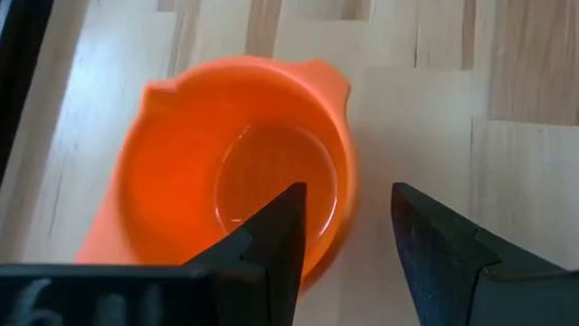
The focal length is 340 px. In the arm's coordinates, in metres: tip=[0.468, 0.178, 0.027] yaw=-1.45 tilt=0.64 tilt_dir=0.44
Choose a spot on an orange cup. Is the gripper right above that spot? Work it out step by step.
Orange cup: at (240, 132)
Going straight down, the gripper lands at: (354, 199)
Offset right in the image: about -0.052 m
Offset up in the image: about 0.031 m
Image right, in the arm's axes = (cos(yaw), sin(yaw)) = (cos(-1.45), sin(-1.45)) = (0.121, -0.993)
Image up, in the arm's axes = (-sin(yaw), cos(yaw)) = (0.993, 0.121)
Move = offset right * image right + offset up * image up = -0.052 * (0.121, -0.993) + 0.031 * (0.993, 0.121) = (0.024, 0.055) m
New position = tip + move = (0.468, 0.178) + (0.024, 0.055) = (0.492, 0.233) m
Length of the move = sqrt(0.024^2 + 0.055^2) = 0.060 m
Lined up (within 0.02 m)? 0.060 >= 0.02, so no
